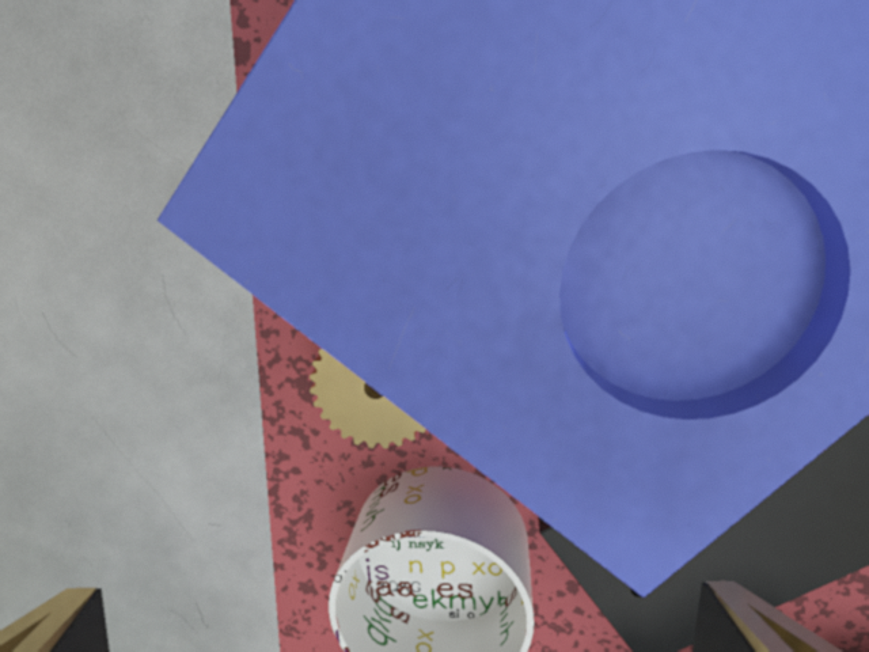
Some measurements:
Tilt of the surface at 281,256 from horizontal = 0°
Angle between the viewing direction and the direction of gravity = 19°
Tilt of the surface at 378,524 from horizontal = 90°
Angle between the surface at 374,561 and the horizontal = 0°
